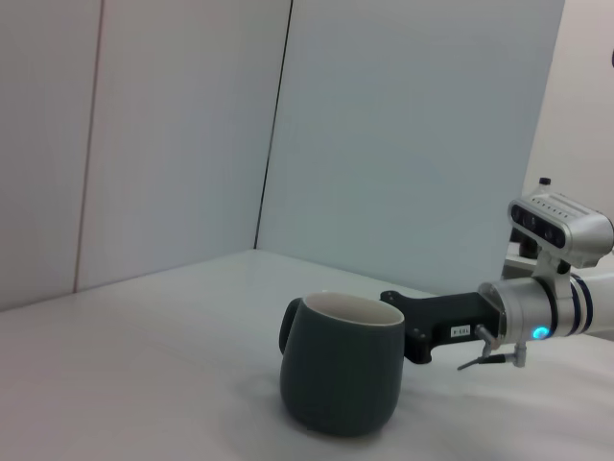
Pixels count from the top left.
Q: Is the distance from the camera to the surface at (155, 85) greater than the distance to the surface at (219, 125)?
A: No
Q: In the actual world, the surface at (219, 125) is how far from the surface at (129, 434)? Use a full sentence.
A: The distance separating the surface at (219, 125) and the surface at (129, 434) is roughly 50.9 cm.
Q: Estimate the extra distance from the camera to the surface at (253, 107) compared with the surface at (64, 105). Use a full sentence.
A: The surface at (253, 107) is more remote from the camera than the surface at (64, 105) by 31.5 cm.
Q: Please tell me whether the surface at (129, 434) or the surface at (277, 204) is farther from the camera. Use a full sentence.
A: In this photo, of the surface at (129, 434) and the surface at (277, 204), the more distant one is the surface at (277, 204).
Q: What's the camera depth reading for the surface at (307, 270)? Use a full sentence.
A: The surface at (307, 270) appears at a camera distance of 91.7 cm.
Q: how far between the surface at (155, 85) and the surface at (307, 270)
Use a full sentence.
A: Measured point to point, the surface at (155, 85) and the surface at (307, 270) are 37.5 cm apart.
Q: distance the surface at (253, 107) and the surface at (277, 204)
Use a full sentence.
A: The surface at (253, 107) and the surface at (277, 204) are 17.5 cm apart.
